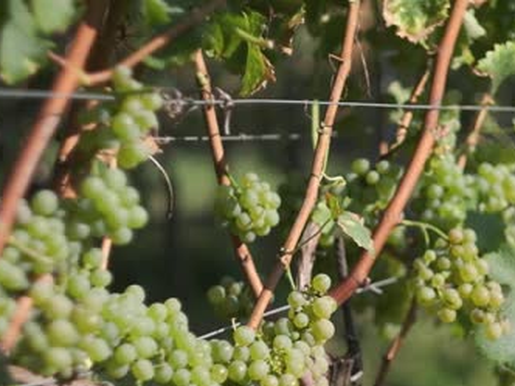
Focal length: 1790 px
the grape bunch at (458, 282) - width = 0.09 metres
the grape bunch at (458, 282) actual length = 0.13 metres
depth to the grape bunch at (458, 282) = 2.02 metres
